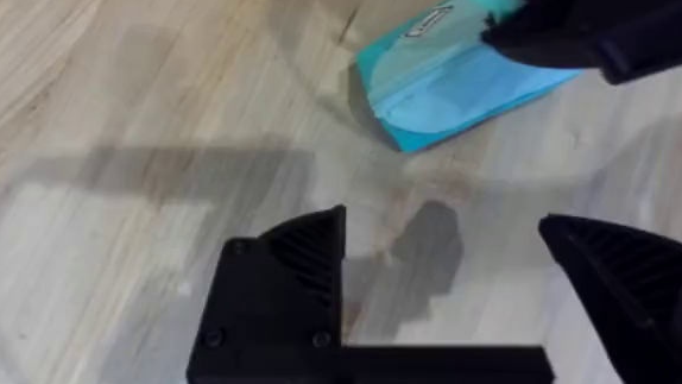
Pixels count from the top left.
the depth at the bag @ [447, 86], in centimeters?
The depth is 25.1 cm.

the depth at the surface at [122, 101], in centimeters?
The depth is 27.0 cm.

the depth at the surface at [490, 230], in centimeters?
The depth is 33.3 cm.

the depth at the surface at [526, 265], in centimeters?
The depth is 33.9 cm.

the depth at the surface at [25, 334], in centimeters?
The depth is 24.3 cm.

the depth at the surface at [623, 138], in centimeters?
The depth is 38.1 cm.

